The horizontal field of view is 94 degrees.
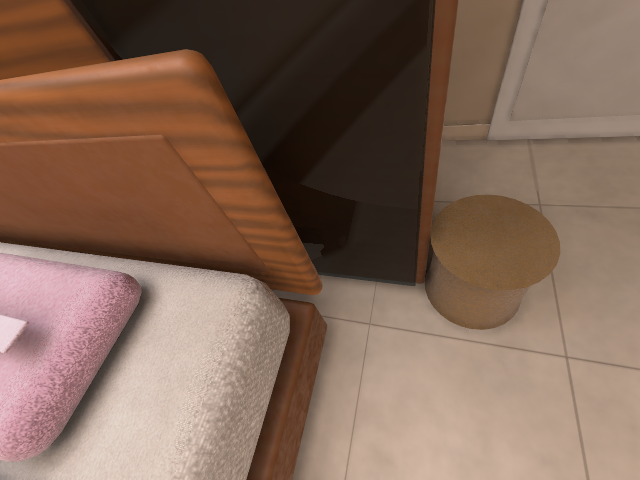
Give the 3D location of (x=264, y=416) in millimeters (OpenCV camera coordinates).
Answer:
(-142, 452, 760)

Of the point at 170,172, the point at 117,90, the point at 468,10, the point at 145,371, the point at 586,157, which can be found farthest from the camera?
the point at 586,157

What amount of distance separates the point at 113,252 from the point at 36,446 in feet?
2.143

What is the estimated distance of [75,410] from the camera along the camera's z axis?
24.21 inches

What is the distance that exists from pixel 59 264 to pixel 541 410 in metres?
1.360

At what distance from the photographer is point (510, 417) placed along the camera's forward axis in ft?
2.799

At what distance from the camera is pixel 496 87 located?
4.154 ft

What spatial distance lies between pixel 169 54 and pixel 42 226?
978mm

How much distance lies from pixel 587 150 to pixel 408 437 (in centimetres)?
139.7

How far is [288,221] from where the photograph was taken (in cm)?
67.0

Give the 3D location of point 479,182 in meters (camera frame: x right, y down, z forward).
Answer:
(0.718, -0.259, 1.335)

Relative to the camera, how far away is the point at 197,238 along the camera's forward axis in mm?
777

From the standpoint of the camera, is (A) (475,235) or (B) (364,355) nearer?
(A) (475,235)

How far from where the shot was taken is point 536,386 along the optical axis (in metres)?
0.879

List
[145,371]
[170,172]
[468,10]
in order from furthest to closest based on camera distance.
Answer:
1. [468,10]
2. [145,371]
3. [170,172]

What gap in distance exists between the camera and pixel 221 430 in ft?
1.910

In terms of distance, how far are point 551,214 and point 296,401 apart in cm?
117.6

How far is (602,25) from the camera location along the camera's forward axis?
99.3 cm

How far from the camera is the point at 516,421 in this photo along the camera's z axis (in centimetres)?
84.5

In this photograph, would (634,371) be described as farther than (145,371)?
Yes

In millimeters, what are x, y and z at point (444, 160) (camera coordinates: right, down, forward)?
(611, -390, 1456)

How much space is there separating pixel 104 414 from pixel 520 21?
1.660m

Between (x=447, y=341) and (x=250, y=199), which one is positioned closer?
(x=250, y=199)
